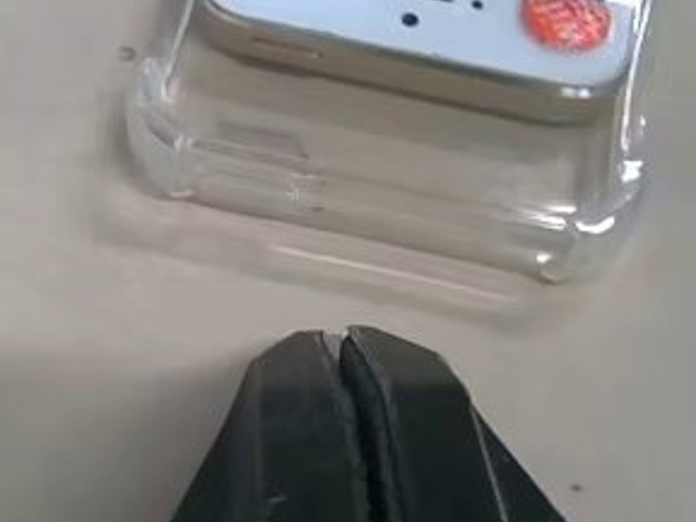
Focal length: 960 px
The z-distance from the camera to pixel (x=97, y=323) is 10.6 cm.
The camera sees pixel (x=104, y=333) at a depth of 10.5 cm.
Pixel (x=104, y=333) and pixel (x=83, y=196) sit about 1.9 cm from each other.
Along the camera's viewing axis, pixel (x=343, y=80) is 12.0 cm out.
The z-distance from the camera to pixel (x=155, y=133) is 11.4 cm.
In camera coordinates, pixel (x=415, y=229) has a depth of 11.5 cm.
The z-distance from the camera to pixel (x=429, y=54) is 11.7 cm.
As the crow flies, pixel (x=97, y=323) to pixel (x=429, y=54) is 5.1 cm.
